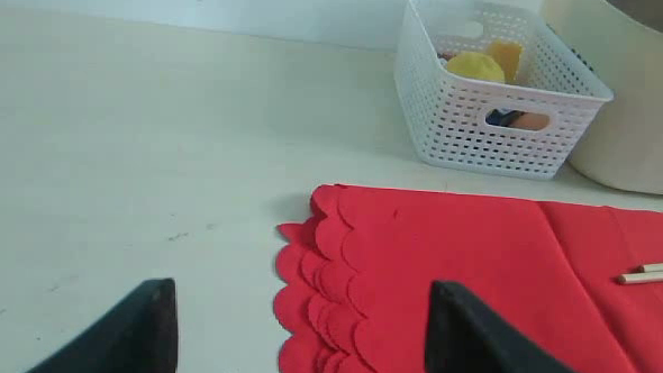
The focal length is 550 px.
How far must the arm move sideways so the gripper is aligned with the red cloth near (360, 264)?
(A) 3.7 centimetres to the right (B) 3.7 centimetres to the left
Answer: A
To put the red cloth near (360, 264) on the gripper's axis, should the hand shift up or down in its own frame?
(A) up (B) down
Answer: B
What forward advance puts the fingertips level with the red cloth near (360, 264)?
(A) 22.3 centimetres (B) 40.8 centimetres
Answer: A
